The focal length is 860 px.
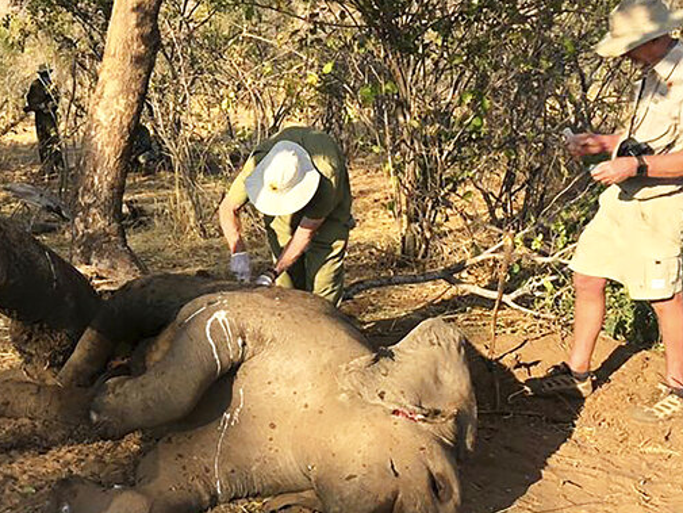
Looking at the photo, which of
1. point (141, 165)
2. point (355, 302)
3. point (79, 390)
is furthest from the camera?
point (141, 165)

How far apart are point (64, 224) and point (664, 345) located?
5.97 meters

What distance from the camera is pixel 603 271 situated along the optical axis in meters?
4.52

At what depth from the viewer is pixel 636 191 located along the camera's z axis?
4.43 metres

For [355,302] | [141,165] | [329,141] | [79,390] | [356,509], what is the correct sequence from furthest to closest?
[141,165] → [355,302] → [329,141] → [79,390] → [356,509]

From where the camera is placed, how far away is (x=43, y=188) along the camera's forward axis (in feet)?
32.2

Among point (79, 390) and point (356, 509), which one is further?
point (79, 390)

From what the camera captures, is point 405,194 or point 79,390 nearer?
point 79,390

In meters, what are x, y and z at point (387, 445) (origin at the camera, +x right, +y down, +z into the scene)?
(0.18, 0.75, 3.41)

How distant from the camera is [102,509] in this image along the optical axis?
10.5ft

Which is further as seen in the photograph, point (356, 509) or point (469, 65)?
point (469, 65)

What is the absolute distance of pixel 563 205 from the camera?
20.9 ft

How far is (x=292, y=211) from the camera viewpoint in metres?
4.46

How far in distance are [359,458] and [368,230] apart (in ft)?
17.2

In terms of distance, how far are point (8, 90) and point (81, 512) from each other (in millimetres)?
12221

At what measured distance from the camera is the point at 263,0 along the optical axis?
9648 millimetres

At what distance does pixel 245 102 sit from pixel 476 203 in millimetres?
2544

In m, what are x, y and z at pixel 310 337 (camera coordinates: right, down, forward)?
(-0.14, 0.35, 3.72)

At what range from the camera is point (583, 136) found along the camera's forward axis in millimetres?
4474

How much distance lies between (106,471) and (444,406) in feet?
4.84

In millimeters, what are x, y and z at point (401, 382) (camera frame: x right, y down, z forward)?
(239, 519, 3578)

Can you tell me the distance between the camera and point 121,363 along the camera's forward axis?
13.6 feet

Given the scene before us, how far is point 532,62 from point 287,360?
3471mm
